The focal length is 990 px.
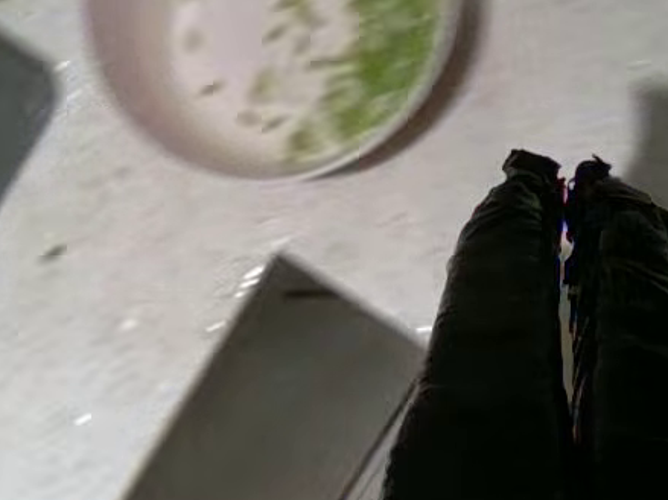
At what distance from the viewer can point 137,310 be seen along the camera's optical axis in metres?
0.38

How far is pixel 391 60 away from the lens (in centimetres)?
36.4

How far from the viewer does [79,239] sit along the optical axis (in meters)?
0.39

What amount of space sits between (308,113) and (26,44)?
0.386 feet

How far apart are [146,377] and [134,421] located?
0.055ft

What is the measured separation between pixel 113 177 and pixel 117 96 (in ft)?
0.10

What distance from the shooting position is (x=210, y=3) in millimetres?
386

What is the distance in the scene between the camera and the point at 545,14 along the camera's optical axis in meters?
0.35

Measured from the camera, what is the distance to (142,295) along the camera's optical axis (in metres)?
0.38

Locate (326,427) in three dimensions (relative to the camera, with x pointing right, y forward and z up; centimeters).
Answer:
(-0.2, 38.5, -6.8)

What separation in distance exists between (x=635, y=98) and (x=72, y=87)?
0.701ft

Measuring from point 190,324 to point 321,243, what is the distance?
57 millimetres

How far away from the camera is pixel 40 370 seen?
388 millimetres

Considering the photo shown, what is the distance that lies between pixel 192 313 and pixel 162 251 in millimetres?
26

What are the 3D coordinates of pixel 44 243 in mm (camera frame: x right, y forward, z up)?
(-108, 393, 2)

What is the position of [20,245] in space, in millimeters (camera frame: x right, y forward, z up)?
(-118, 396, 2)

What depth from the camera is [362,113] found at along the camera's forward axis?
0.37 m

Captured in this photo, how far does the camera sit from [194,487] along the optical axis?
0.39m
